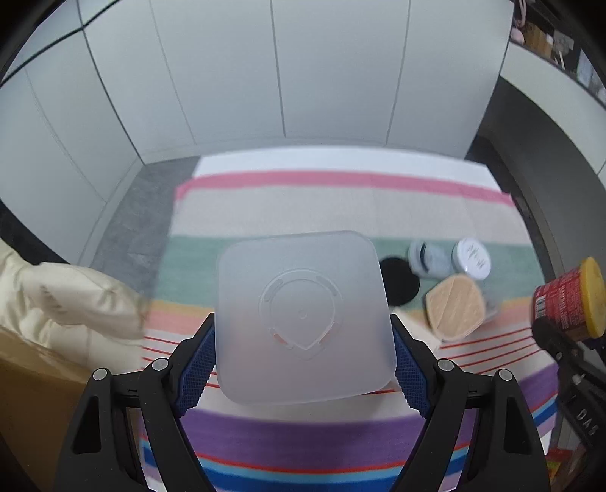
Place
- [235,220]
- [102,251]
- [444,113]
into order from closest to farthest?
1. [235,220]
2. [444,113]
3. [102,251]

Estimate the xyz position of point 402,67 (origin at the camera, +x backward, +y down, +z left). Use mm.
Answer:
(-597, -705, -377)

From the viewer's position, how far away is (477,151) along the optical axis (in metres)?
1.079

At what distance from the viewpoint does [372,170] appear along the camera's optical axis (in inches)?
12.40

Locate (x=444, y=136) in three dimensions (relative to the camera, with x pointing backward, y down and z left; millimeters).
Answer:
(-826, -553, -665)

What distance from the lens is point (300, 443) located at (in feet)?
0.524

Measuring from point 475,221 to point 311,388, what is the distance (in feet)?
1.070

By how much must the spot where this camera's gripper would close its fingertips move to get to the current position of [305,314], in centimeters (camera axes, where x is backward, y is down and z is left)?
(3.2, -1.0, -0.2)

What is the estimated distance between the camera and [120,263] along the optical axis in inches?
31.05

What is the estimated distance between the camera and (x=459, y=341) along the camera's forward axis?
7.66 inches

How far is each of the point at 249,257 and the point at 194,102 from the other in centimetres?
107.1

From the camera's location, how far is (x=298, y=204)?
0.285 metres

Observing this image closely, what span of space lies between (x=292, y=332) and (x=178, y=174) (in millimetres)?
1195

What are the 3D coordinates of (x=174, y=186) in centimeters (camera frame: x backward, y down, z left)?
(-97.6, -34.0, 61.7)

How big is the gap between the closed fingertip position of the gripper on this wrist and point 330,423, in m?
0.124

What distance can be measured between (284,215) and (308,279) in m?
0.185

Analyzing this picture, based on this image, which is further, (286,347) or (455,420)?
(286,347)

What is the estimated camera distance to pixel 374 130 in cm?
88.5

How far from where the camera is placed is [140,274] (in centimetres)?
75.9

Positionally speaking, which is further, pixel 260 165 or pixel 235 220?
pixel 260 165

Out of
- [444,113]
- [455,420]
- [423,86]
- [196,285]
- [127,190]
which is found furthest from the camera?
[127,190]

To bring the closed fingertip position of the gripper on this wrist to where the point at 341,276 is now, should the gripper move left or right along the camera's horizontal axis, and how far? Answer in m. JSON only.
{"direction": "right", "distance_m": 0.019}

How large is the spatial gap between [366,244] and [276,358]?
0.224 ft

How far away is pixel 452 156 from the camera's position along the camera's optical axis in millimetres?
912

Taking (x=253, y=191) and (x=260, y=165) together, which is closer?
(x=253, y=191)

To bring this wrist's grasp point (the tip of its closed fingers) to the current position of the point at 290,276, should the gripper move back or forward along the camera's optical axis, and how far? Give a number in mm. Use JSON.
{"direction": "back", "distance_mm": 26}

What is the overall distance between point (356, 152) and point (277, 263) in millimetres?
301
